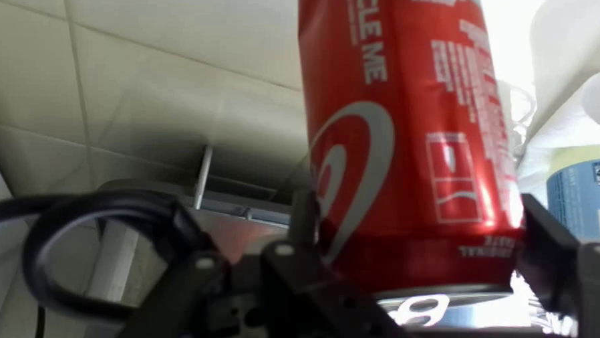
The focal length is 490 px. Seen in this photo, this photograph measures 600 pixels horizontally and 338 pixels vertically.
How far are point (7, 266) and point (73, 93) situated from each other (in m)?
0.28

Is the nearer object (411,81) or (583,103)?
(411,81)

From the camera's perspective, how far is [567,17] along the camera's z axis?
20.2cm

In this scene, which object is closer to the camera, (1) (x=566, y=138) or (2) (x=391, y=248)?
(2) (x=391, y=248)

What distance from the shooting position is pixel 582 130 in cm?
23.4

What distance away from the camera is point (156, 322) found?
0.10 m

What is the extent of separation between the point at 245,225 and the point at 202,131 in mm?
74

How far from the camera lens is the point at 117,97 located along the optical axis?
316 mm

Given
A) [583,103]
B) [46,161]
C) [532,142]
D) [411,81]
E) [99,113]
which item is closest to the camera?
[411,81]

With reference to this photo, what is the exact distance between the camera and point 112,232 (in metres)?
0.31

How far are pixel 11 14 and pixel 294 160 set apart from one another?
192mm

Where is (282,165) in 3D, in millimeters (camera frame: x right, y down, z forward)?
(-13, -3, 374)

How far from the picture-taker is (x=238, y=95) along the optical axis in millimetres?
295

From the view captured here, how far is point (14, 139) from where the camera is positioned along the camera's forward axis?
0.40 m

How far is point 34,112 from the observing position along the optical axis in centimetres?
35.2

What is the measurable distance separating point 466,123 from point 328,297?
67 mm

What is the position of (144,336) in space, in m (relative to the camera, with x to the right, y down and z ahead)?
(-0.029, 0.031, 0.092)

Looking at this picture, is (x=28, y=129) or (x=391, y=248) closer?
(x=391, y=248)

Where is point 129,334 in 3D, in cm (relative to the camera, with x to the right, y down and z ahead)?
(-3.2, 3.1, 9.3)

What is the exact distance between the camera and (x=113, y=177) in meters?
0.44

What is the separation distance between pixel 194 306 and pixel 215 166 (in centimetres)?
29.8

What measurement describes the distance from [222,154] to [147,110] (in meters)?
0.07

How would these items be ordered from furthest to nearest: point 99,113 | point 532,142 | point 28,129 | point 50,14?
point 28,129, point 99,113, point 532,142, point 50,14
